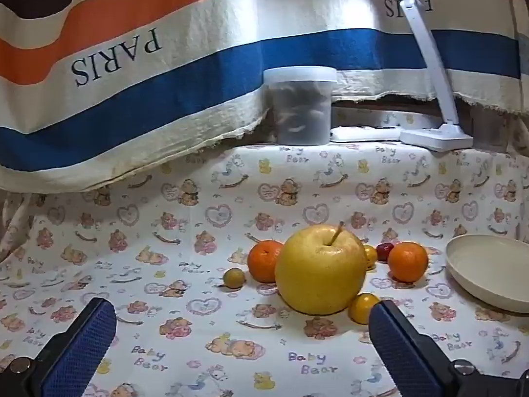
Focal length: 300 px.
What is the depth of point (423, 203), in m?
0.384
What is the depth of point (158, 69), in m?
0.332
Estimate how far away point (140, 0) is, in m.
0.304
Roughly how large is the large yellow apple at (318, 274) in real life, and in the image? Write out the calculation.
Real size ≈ 8.6 cm
Endpoints: (305, 313), (335, 227)
Size in pixels = √((335 - 305)² + (313 - 227)²) = 91 px
